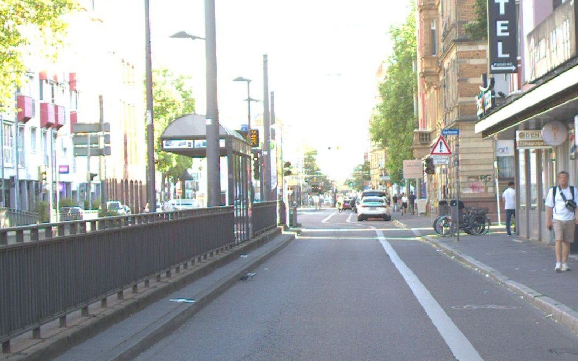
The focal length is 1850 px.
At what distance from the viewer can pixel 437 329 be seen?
19674 mm

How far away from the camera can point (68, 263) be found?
16669 mm

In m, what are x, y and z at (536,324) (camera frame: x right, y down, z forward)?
(2.78, 1.60, 20.65)

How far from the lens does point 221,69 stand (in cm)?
4007

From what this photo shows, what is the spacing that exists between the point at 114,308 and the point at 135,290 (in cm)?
264

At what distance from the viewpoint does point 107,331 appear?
1755 cm

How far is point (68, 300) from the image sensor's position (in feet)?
54.1

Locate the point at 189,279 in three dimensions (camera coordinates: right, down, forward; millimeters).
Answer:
(-1392, 1378, 26024)

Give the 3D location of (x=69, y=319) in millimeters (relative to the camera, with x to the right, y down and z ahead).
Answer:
(-2013, 1272, 17061)

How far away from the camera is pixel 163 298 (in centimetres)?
2282

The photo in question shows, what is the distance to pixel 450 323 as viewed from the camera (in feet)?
68.1

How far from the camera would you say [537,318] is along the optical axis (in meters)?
21.6

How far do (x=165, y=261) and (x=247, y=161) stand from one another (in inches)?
713

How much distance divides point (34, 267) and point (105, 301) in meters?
3.84

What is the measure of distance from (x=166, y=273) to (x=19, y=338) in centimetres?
1064

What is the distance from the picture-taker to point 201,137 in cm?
4248

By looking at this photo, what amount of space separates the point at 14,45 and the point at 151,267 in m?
56.2
